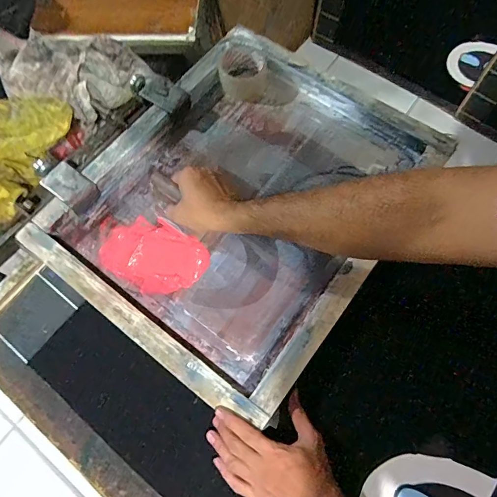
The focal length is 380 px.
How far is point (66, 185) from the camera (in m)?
0.611
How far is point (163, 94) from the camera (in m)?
0.685
